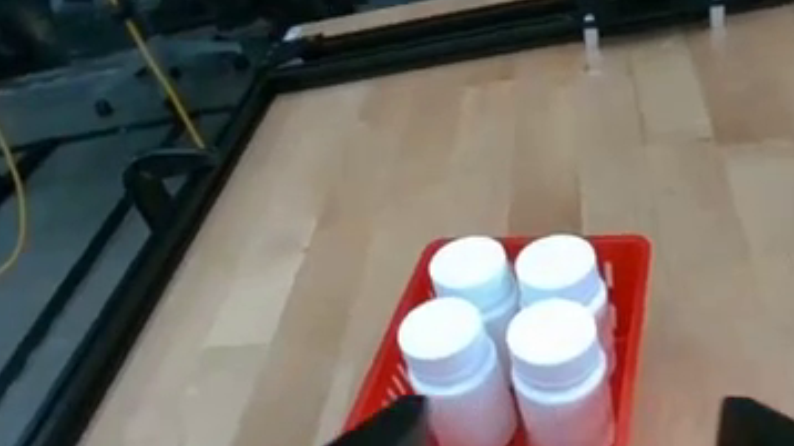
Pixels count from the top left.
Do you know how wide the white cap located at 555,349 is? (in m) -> 0.035 m
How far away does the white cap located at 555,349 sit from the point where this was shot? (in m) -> 0.284 m
